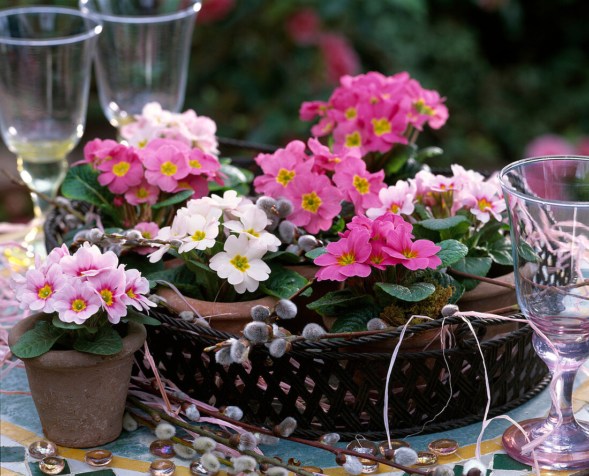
the small terracotta flower pot seen at (80, 388) breadth: 3.6 inches
the pink primrose flower seen at (313, 201) breadth: 1.5 inches
physical length of the pot rim seen at (75, 355): 3.5 inches
closer to viewer the pot rim seen at (75, 355) vs the pink primrose flower seen at (313, 201): the pot rim
